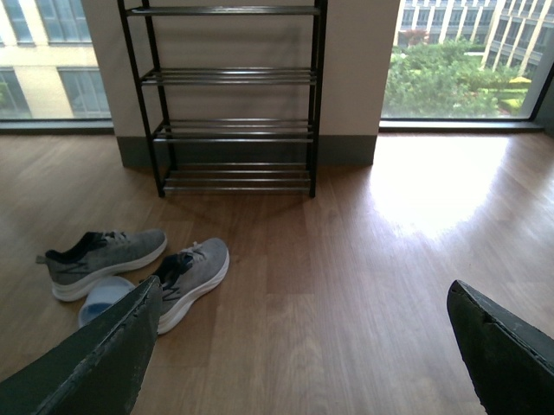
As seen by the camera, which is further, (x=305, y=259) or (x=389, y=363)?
(x=305, y=259)

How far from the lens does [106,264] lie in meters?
0.750

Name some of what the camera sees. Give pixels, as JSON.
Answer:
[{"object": "pale wall", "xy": [346, 79]}]

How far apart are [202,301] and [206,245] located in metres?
0.121

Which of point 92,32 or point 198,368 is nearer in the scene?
point 198,368

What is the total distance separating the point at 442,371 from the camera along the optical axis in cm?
61.2

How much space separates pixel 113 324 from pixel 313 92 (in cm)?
111.5

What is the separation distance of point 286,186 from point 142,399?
763 millimetres

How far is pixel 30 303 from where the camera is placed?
0.730 metres

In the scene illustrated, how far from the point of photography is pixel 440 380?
597 millimetres

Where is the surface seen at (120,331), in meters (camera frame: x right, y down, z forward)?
(-0.035, 0.027, 0.076)

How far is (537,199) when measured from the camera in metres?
1.120

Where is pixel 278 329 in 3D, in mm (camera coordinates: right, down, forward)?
(2, 234, 681)

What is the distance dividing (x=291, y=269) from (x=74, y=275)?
18.50 inches

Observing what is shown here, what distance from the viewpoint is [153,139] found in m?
1.069

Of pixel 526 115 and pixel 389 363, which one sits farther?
pixel 526 115

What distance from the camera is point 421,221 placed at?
100.0 centimetres

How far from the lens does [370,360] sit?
2.064 ft
